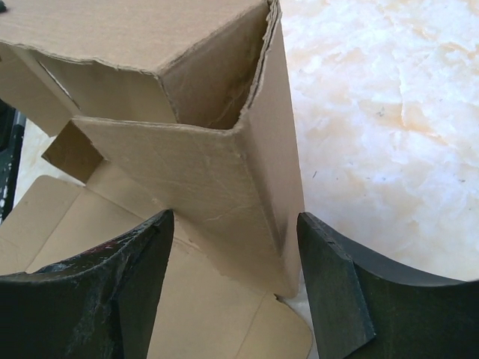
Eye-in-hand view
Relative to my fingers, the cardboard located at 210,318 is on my left.
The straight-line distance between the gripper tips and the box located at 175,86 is 8.4 cm.
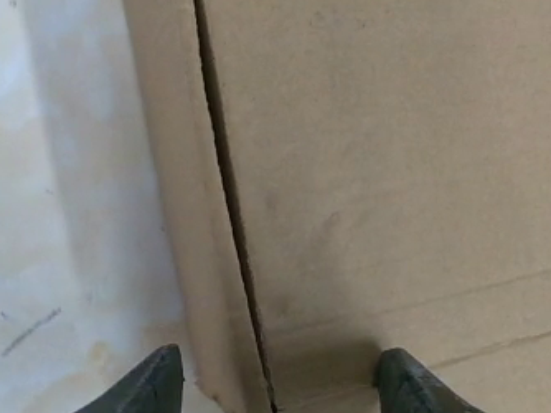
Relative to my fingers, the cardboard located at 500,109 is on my right.
